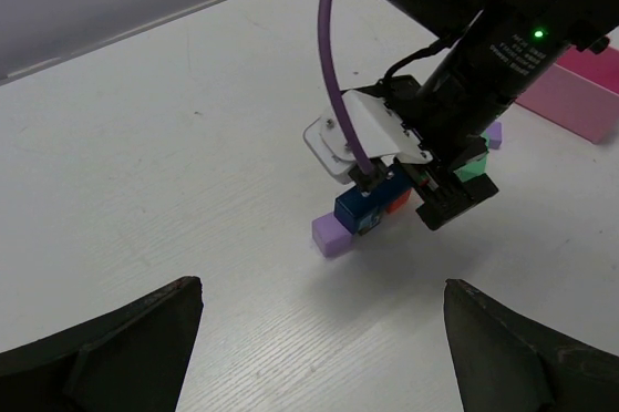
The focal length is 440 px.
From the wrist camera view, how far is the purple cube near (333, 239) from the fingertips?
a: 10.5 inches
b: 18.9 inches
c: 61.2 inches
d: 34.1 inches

a

